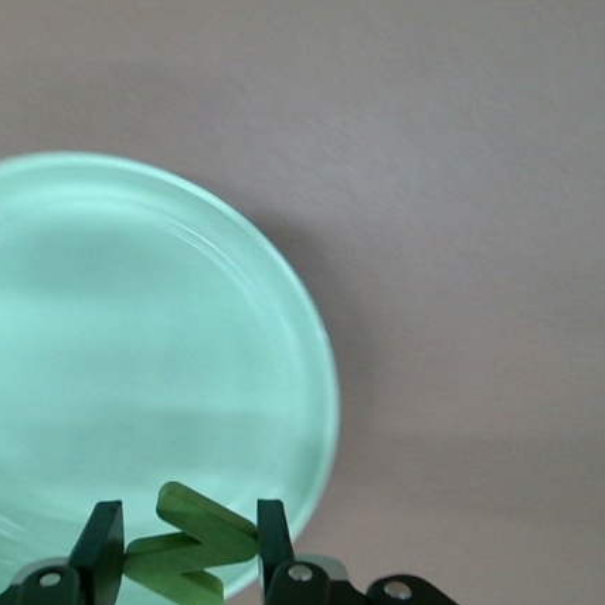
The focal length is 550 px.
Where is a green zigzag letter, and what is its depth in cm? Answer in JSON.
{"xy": [169, 564], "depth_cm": 15.5}
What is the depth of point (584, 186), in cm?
21.5
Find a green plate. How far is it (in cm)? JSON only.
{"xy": [71, 333], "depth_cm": 23.1}
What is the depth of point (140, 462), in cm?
24.1
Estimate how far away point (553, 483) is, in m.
0.242
